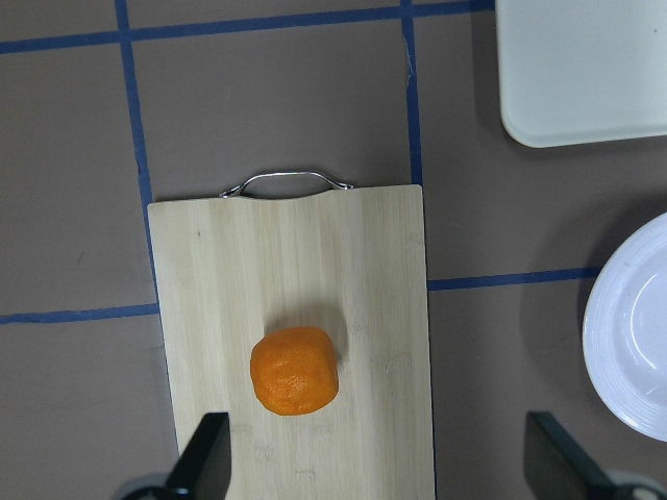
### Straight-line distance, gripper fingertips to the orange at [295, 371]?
22.3 centimeters

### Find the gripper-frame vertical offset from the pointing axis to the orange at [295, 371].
6.0 centimeters down

